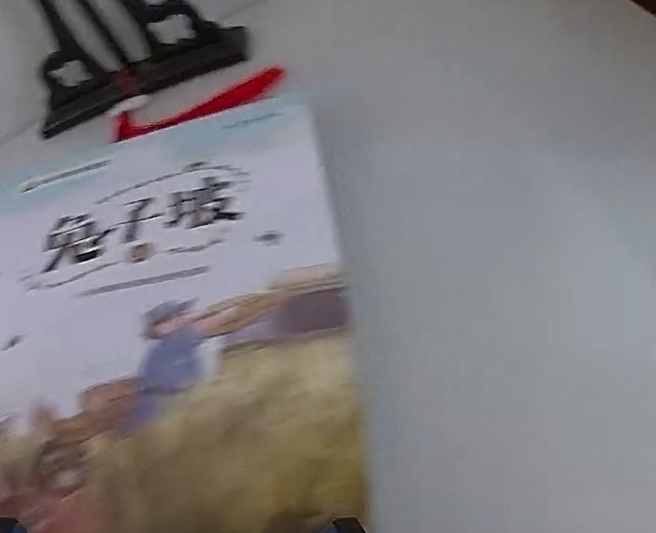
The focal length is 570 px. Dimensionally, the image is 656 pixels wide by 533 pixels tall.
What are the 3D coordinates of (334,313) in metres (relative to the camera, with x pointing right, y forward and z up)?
(0.002, 0.180, -0.015)

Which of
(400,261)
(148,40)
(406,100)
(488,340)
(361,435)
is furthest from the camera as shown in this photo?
(148,40)

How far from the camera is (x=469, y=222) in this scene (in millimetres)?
215

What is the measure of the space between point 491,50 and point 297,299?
19.1cm

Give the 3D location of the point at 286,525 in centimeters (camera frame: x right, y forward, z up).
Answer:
(-0.9, 13.8, -6.6)

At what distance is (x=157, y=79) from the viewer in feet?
1.130

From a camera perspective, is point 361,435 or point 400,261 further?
point 400,261

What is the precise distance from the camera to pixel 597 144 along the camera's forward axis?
0.226m

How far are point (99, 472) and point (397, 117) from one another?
0.663 ft

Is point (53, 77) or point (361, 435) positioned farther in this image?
point (53, 77)

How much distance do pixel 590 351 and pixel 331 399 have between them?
8.7 cm

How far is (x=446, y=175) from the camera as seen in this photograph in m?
0.234

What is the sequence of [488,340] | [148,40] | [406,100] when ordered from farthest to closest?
1. [148,40]
2. [406,100]
3. [488,340]

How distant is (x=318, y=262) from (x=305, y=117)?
0.092m

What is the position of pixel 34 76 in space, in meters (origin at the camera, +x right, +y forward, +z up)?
(-0.207, 0.376, 0.153)

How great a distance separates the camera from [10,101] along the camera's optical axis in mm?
382

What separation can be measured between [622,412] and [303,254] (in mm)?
117

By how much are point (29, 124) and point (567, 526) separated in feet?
1.430

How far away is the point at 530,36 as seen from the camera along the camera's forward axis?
11.30 inches

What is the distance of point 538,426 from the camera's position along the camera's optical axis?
161 mm

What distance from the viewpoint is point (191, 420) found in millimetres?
162

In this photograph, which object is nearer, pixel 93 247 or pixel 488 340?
pixel 488 340

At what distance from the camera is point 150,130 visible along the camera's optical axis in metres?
0.315
